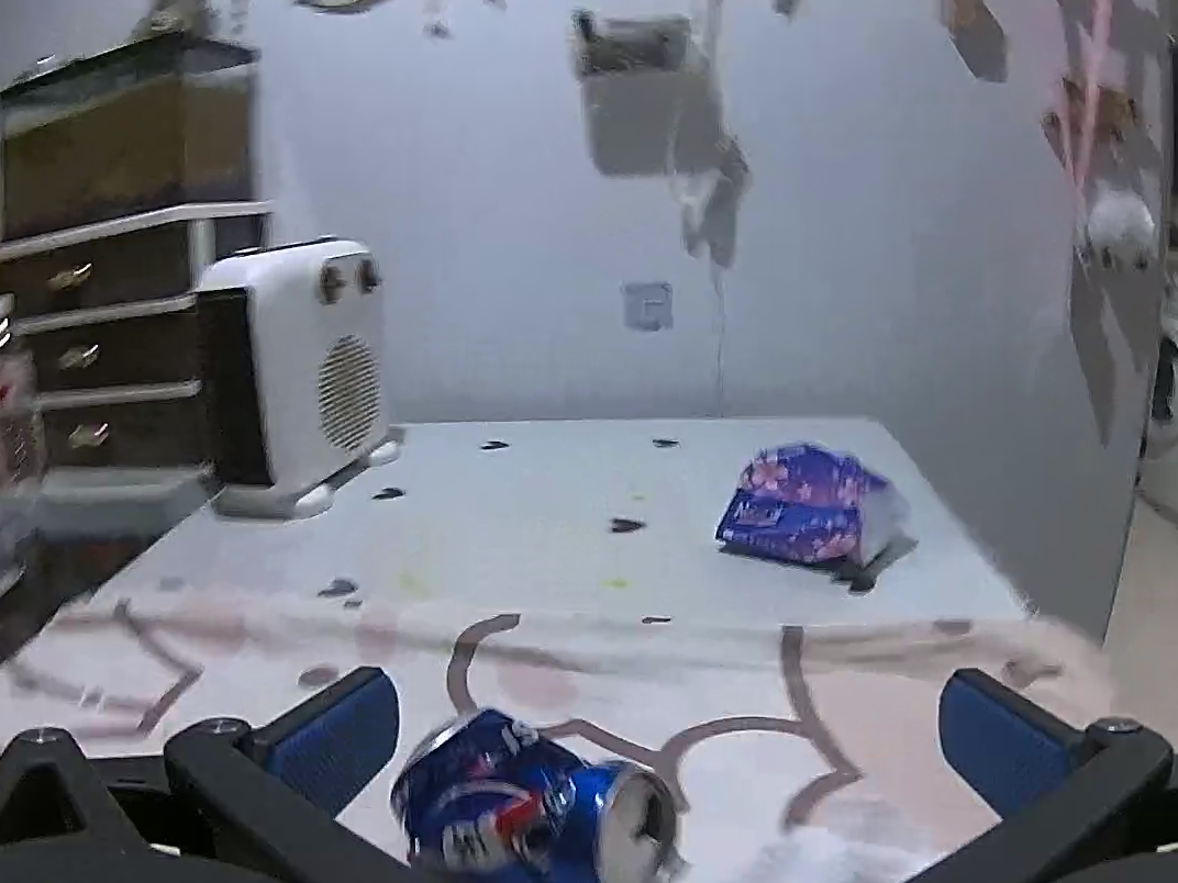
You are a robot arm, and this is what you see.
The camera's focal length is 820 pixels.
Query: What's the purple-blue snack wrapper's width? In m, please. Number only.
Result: 0.087
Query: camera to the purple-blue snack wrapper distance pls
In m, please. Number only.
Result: 0.589
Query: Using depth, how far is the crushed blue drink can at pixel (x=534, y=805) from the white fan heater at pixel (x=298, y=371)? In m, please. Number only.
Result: 0.524
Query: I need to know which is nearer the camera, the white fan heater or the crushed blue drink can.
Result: crushed blue drink can
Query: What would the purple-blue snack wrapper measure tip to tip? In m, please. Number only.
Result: 0.126
